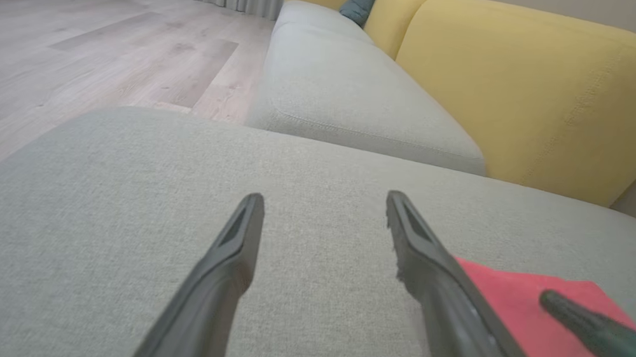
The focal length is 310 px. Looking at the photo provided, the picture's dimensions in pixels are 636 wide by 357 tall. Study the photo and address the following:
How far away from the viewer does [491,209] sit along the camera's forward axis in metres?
0.417

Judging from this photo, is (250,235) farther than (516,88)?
No

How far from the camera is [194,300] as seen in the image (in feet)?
0.216

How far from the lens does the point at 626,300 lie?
13.04 inches

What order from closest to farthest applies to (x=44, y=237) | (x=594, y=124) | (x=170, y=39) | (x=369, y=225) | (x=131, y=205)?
(x=44, y=237)
(x=131, y=205)
(x=369, y=225)
(x=594, y=124)
(x=170, y=39)

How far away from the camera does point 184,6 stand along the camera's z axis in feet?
9.295

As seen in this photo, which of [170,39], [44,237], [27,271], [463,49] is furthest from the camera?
[170,39]

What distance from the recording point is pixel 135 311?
20.2 cm

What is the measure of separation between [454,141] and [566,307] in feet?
1.984

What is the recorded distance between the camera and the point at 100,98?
3.687 ft

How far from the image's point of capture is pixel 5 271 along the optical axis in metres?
0.203

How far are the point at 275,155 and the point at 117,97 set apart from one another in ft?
3.505

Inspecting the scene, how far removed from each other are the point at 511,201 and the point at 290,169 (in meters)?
0.339

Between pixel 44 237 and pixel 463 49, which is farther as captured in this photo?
pixel 463 49

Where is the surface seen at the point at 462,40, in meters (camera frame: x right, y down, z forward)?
(0.488, -0.470, 1.030)

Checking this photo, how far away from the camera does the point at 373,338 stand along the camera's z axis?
0.226 meters

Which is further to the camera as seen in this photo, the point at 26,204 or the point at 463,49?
the point at 463,49

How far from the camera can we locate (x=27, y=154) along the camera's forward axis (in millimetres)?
309

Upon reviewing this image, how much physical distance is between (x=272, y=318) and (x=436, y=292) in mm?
176

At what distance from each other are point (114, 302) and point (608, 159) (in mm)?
898

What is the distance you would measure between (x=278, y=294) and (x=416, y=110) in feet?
2.188

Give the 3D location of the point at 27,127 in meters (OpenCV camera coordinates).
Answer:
(-0.857, -0.149, 0.893)

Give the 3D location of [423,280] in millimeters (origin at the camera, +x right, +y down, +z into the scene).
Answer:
(26, 26, 77)
